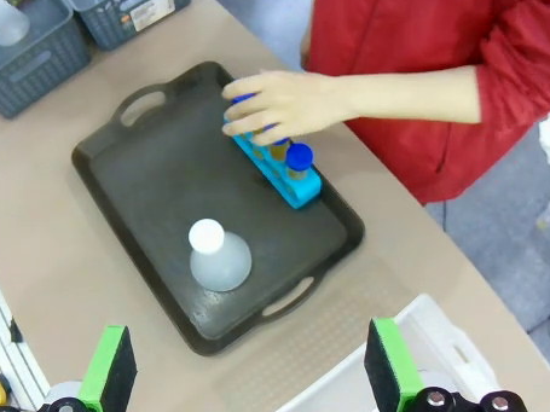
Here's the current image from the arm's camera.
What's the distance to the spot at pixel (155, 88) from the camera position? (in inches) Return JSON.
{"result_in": 26.6}

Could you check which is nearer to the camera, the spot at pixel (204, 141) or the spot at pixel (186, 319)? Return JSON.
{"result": "spot at pixel (186, 319)"}

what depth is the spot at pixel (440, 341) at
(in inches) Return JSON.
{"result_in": 20.6}

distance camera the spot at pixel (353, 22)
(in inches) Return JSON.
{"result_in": 22.4}

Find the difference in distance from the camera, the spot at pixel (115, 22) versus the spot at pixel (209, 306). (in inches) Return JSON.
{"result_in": 4.2}

